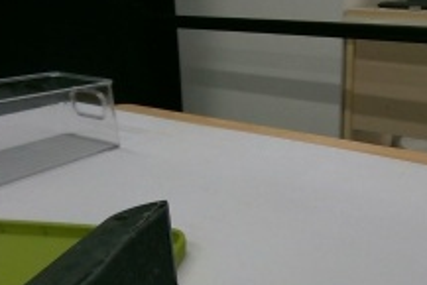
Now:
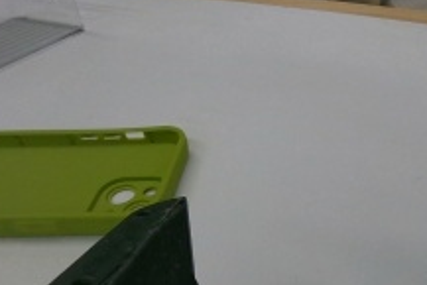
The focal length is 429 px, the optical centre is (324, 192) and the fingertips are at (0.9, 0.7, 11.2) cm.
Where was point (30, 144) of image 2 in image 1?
[52, 234]
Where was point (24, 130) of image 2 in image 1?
[50, 222]
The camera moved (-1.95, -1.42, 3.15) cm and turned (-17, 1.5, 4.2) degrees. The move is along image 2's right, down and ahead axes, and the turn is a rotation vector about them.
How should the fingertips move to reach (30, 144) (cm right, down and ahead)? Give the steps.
Same point in image 1: (52, 234)
Lens distortion: small, but there's too little parallax to triangulate reliably
Depth by eye ≈ 25.5 cm
Right of the camera = (x - centre x) · depth / focal length = (30 - 324) · 25.5 / 429 = -17.5 cm
Down from the camera = (y - centre y) · depth / focal length = (144 - 192) · 25.5 / 429 = -2.9 cm
Offset = (right, down, depth) - fingertips = (-17.5, -2.9, 25.5) - (0.9, 0.7, 11.2) = (-18.4, -3.6, 14.3) cm
Would the fingertips close on that exact spot? no
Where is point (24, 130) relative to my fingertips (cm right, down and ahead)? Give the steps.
Same point in image 1: (50, 222)
Lens distortion: small, but there's too little parallax to triangulate reliably
Depth by eye ≈ 25.5 cm
Right of the camera ≈ -18.0 cm
Down from the camera ≈ -3.7 cm
Offset = (right, down, depth) - fingertips = (-18.0, -3.7, 25.5) - (0.9, 0.7, 11.2) = (-18.9, -4.4, 14.3) cm
Would the fingertips close on that exact spot? no
